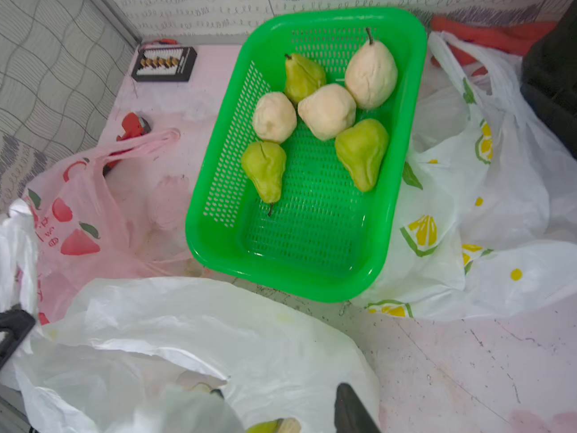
Give the along-axis distance from the fingertip plane to the white lemon-print bag at x=496, y=237. Tell me briefly. Close to 23.8 cm.
To center the gripper on the white lemon-print bag at x=496, y=237, go left or right? Tell me briefly. For the white lemon-print bag at x=496, y=237, it's right.
